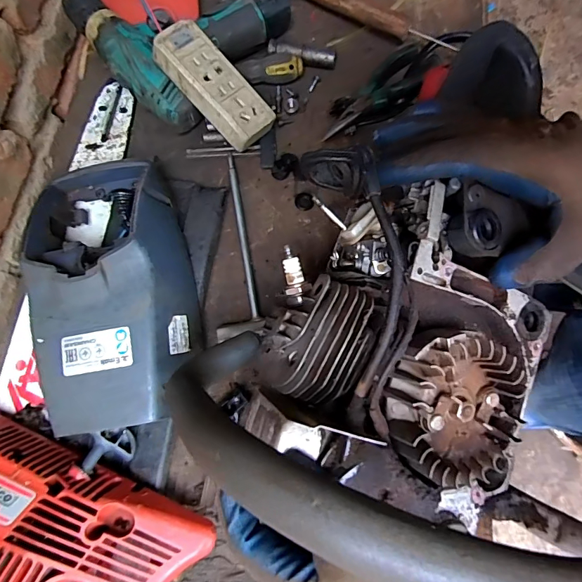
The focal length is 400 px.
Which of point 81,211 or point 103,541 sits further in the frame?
point 81,211

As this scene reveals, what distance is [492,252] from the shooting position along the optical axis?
25.3 centimetres

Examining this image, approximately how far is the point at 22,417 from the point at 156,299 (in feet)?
0.558

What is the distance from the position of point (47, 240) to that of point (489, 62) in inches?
15.94

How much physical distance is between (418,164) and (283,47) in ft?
0.969

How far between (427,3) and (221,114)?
29.3cm

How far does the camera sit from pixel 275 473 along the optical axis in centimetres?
15.0

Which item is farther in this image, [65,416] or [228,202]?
[228,202]

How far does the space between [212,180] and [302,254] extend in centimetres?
13.0

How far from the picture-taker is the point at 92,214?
0.415 metres

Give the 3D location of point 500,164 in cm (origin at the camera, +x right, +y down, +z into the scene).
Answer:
(12.0, -7.3, 23.0)

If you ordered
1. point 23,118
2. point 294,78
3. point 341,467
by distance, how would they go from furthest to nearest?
point 23,118 > point 294,78 > point 341,467

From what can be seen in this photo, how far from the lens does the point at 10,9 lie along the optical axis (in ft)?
1.491

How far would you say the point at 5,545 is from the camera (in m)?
0.269

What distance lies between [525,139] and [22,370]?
0.440 metres

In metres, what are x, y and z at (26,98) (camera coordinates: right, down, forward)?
(-0.325, -0.237, 0.492)

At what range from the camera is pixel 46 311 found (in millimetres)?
317

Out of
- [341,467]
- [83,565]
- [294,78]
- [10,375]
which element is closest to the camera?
[341,467]

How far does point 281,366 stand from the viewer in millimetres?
250

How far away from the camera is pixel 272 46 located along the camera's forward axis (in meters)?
0.450

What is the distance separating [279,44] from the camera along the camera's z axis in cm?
45.1

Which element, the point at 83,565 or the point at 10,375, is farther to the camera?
the point at 10,375

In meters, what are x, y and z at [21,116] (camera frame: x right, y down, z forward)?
(-0.333, -0.216, 0.495)
